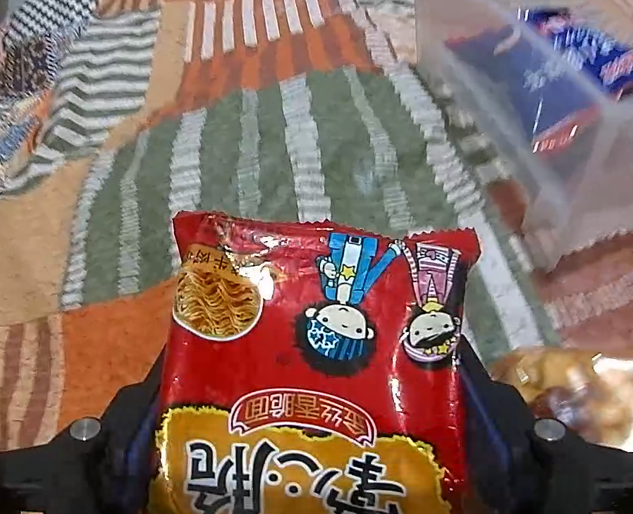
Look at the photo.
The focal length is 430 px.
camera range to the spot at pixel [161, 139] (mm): 244
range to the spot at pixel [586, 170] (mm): 118
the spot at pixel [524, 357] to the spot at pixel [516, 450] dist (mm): 55
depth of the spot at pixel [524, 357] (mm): 121
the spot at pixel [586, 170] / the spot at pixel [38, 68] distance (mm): 883
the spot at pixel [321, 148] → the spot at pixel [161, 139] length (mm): 105
